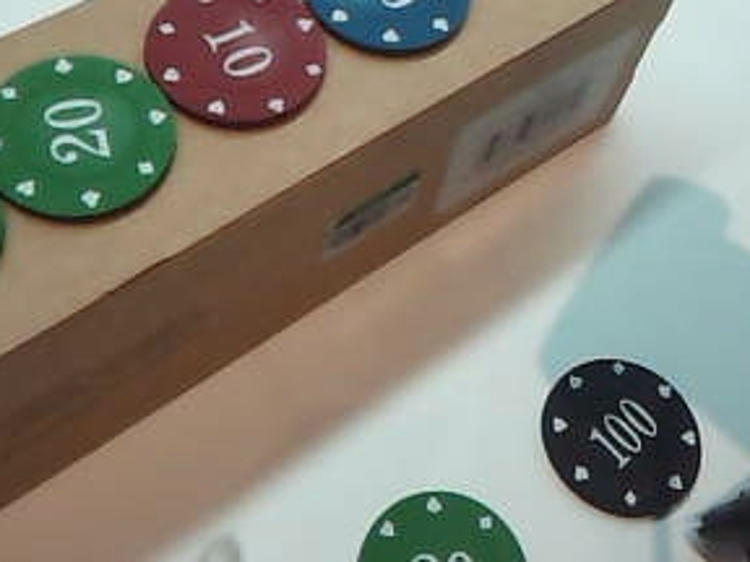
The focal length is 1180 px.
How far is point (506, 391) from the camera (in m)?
0.290
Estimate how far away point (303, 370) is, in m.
0.286
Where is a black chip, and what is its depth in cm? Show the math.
Pixel: (621, 433)
Edge pixels: (542, 438), (699, 438)
Apparent size = 699 − 542 = 157 px
Physical size ≈ 3.9 cm
Distance = focal length × physical size / apparent size = 1180 × 3.9 / 157 = 29.3 cm
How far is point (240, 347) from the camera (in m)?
0.281
